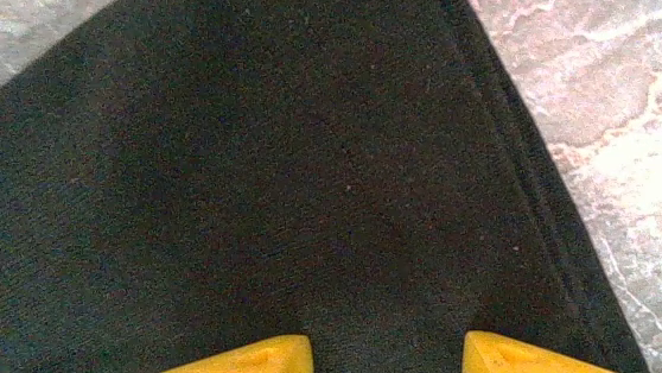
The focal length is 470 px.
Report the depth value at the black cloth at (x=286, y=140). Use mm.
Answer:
Estimated at 78 mm.
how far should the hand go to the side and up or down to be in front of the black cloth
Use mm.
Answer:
Move 17 mm left and 44 mm up.
